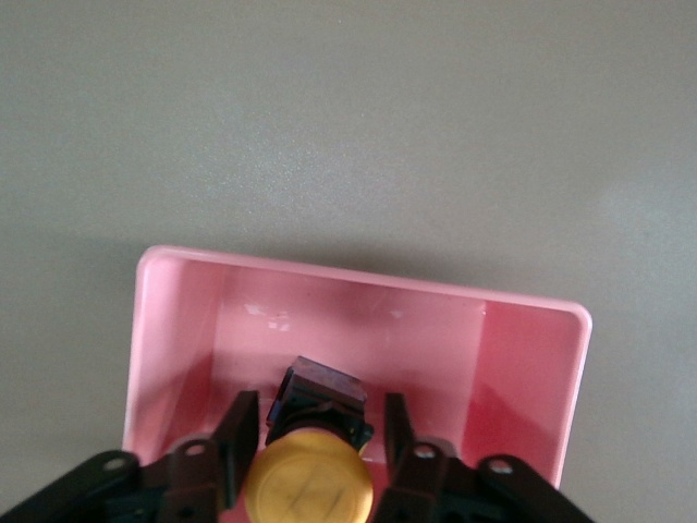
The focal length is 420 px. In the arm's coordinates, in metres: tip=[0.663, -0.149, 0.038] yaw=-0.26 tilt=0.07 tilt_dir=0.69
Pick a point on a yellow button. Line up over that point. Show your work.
Yellow button: pixel (308, 478)
Where the gripper would land: (323, 416)
Error right in the picture ~ -0.004 m
Error up in the picture ~ -0.003 m
Picture right, in the arm's axes = (cos(yaw), sin(yaw)) = (cos(-0.26), sin(-0.26)) = (0.966, -0.257)
Picture up, in the arm's axes = (-sin(yaw), cos(yaw)) = (0.257, 0.966)
Move = error right * picture right + error up * picture up = -0.004 * (0.966, -0.257) + (-0.003) * (0.257, 0.966) = (-0.005, -0.002) m
Goal = tip + move = (0.663, -0.149) + (-0.005, -0.002) = (0.658, -0.151) m
Distance to move = sqrt((-0.005)**2 + (-0.002)**2) = 0.005 m
Already lined up (within 0.02 m)? 0.005 < 0.02, so yes
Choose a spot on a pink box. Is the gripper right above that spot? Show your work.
Pink box: pixel (485, 364)
Where the gripper would land: (323, 416)
Error right in the picture ~ 0.075 m
Error up in the picture ~ 0.009 m
Picture right, in the arm's axes = (cos(yaw), sin(yaw)) = (cos(-0.26), sin(-0.26)) = (0.966, -0.257)
Picture up, in the arm's axes = (-sin(yaw), cos(yaw)) = (0.257, 0.966)
Move = error right * picture right + error up * picture up = 0.075 * (0.966, -0.257) + 0.009 * (0.257, 0.966) = (0.075, -0.011) m
Goal = tip + move = (0.663, -0.149) + (0.075, -0.011) = (0.738, -0.160) m
Distance to move = sqrt(0.075**2 + (-0.011)**2) = 0.076 m
Lined up (within 0.02 m)? 0.076 >= 0.02, so no
